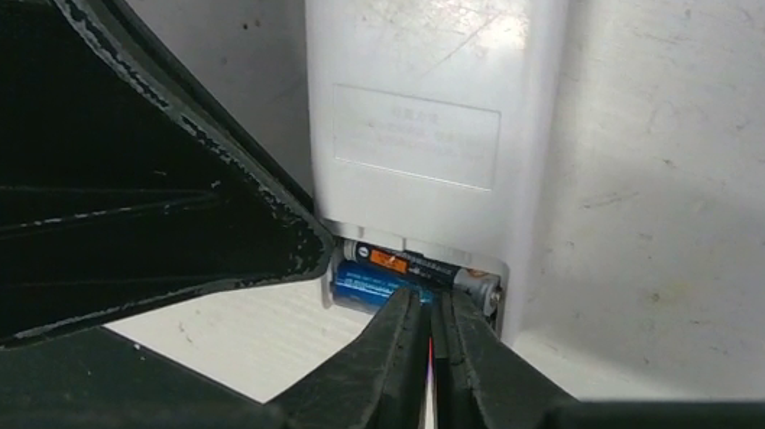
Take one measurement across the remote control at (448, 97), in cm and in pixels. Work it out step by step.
True size ≈ 5.4 cm
Opposite edges: (308, 97), (554, 97)
Size in the image = 554 − 308 = 246 px
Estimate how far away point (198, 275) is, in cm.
13.8
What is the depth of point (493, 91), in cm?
12.5
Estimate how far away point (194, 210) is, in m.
0.129
